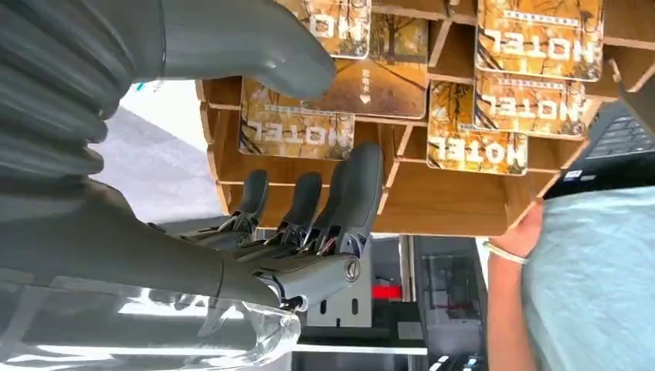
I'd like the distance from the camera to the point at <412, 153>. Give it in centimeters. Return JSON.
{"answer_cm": 19.7}
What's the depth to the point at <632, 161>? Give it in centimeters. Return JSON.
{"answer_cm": 42.3}
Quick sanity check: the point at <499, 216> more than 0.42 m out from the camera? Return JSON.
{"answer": false}
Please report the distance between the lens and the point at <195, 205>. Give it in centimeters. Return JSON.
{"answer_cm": 316.0}
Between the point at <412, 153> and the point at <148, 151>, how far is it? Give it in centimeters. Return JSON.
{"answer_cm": 225.6}
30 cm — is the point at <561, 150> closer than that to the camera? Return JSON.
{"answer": true}
